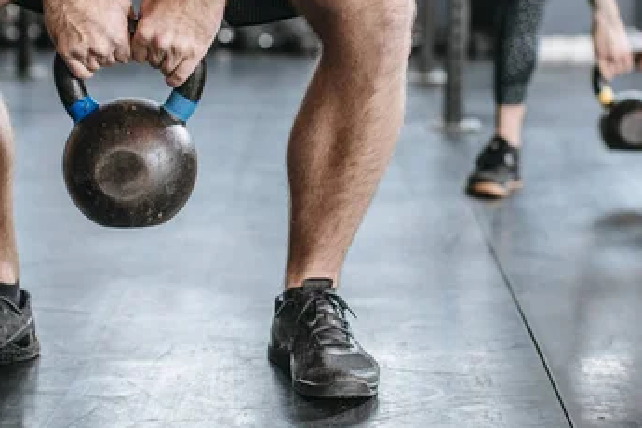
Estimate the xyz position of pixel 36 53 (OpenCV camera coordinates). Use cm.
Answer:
(-132, -75, 688)

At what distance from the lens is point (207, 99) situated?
4738 millimetres

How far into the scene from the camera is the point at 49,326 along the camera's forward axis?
187 cm

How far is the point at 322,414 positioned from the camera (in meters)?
1.52

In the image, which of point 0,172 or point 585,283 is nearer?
point 0,172

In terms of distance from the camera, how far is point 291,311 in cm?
170

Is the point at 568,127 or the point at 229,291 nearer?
the point at 229,291

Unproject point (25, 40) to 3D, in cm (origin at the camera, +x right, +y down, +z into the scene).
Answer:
(-107, -63, 533)

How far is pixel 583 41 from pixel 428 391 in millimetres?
5814

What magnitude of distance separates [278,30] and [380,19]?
17.7 ft

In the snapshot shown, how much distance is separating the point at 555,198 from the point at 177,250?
921 mm

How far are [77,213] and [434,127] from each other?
1618 mm

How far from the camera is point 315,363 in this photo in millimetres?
1588

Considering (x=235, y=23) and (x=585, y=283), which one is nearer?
(x=235, y=23)

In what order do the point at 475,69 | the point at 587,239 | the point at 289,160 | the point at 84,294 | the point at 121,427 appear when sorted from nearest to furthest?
the point at 121,427, the point at 289,160, the point at 84,294, the point at 587,239, the point at 475,69

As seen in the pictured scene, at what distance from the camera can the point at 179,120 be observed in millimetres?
1528

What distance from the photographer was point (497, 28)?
123 inches

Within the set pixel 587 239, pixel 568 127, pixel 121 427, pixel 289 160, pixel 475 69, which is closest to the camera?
pixel 121 427

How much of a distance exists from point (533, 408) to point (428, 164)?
190 cm

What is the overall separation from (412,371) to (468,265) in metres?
0.62

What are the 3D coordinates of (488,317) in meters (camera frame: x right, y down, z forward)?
(0.22, 0.13, 1.94)

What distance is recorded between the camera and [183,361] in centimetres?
171

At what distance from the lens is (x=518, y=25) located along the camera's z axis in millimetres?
3057
